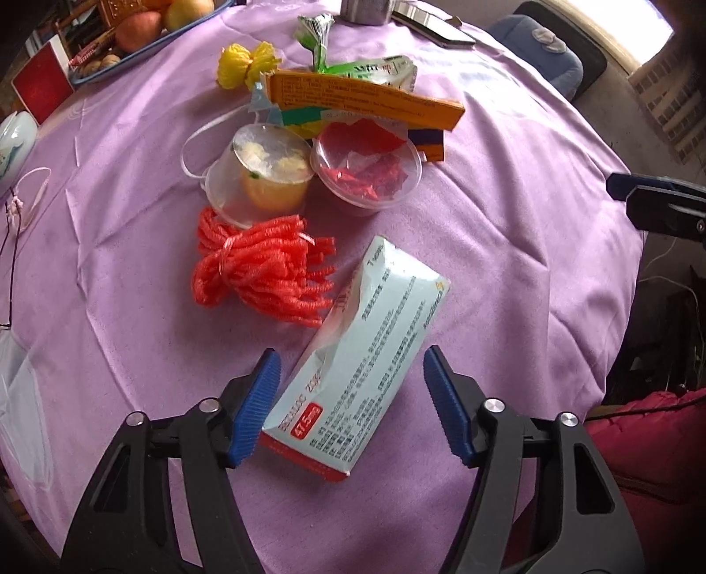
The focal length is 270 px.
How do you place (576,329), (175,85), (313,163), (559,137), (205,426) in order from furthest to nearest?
(559,137)
(175,85)
(576,329)
(313,163)
(205,426)

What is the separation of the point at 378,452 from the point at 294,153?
15.0 cm

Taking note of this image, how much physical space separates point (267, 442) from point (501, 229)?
18.1 cm

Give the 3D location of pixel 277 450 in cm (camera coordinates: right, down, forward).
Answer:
(-3.2, 7.0, 9.5)

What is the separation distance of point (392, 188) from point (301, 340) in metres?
0.09

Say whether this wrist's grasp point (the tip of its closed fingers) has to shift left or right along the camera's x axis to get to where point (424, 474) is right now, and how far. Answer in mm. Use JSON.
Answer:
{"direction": "right", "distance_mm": 37}

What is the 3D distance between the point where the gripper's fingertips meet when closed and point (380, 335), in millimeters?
28

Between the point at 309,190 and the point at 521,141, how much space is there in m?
0.21

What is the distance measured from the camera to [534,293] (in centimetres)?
13.7

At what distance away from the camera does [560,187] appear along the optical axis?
18.8 centimetres

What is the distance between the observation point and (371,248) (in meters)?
0.12

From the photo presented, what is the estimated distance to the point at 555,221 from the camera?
17.3 centimetres

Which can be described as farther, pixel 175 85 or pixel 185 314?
pixel 175 85

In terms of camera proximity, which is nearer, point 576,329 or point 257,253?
point 257,253

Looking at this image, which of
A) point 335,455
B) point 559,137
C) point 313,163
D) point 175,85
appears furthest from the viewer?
point 559,137

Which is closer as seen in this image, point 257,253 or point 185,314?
point 257,253

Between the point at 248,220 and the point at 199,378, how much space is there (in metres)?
0.08

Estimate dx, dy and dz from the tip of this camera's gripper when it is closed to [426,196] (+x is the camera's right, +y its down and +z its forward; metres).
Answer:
(0.045, -0.089, 0.029)

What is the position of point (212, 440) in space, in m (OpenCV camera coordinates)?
(-0.040, 0.045, 0.060)

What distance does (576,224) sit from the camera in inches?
7.02

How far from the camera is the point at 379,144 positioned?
12.8 centimetres

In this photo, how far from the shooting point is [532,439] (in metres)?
0.06

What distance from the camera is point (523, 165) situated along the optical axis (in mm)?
186

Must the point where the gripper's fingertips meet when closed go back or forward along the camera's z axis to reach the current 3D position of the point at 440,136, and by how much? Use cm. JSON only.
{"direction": "forward", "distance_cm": 2.5}

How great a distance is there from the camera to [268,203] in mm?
111

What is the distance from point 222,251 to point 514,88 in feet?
1.23

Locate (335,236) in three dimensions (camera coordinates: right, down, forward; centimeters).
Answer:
(-1.0, -2.5, 14.4)
